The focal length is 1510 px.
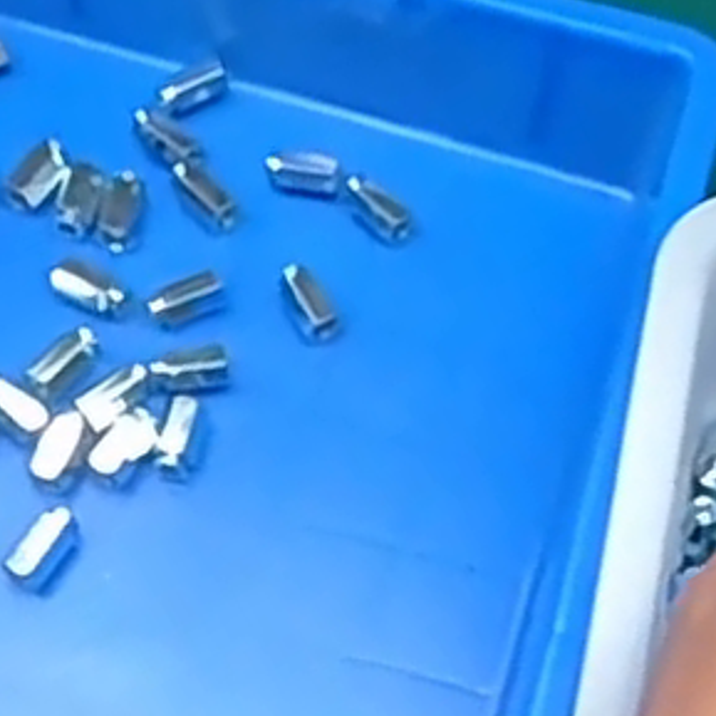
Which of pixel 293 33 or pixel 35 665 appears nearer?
pixel 35 665

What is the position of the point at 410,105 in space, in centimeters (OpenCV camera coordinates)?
(1.6, -7.7, 47.0)

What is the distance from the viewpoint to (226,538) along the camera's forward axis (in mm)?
409

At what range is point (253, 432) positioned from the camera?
0.42 m

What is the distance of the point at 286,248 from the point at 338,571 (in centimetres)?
10.0

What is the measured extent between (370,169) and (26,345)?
11.5 centimetres

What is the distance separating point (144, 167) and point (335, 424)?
0.10 metres

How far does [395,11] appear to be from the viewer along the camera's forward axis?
1.461 ft

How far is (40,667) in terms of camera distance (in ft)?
1.28

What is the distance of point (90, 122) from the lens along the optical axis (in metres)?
0.47

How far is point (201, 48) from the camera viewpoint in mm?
475

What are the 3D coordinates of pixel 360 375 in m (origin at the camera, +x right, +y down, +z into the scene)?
(0.001, 0.005, 0.431)

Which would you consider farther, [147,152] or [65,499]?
[147,152]

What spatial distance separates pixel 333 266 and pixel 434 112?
61 mm

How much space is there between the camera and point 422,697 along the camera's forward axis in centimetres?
38.8

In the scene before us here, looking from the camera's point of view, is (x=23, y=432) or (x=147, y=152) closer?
(x=23, y=432)

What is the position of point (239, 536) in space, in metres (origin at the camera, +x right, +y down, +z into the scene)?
(-0.032, 0.049, 0.409)

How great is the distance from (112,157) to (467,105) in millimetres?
107

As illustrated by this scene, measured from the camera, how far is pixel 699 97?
42.1cm

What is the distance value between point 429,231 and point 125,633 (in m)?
0.15

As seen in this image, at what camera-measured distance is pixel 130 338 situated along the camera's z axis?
433 mm
